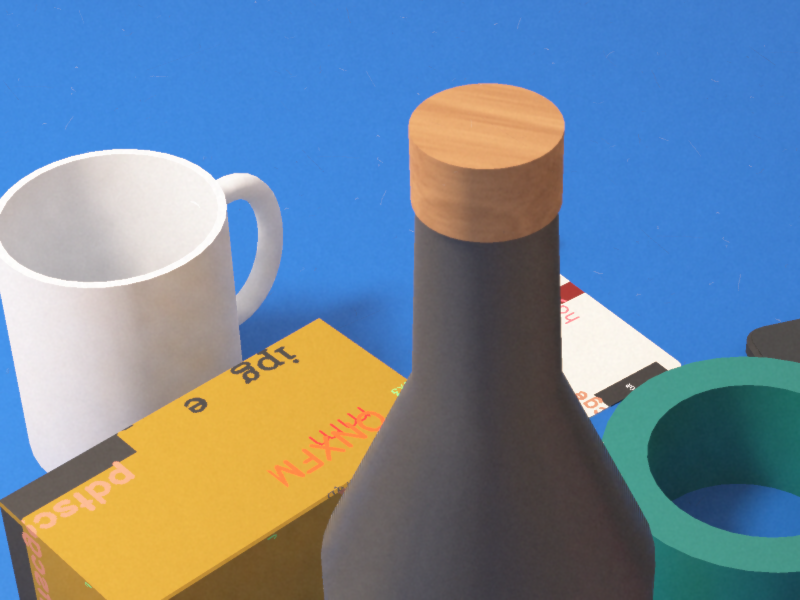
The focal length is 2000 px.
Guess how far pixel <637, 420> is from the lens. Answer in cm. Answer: 69.4 cm
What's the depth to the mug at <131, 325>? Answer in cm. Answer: 69.2 cm
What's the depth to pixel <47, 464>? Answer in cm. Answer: 74.8 cm
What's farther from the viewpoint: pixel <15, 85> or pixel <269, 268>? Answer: pixel <15, 85>
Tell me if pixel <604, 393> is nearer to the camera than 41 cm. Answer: no
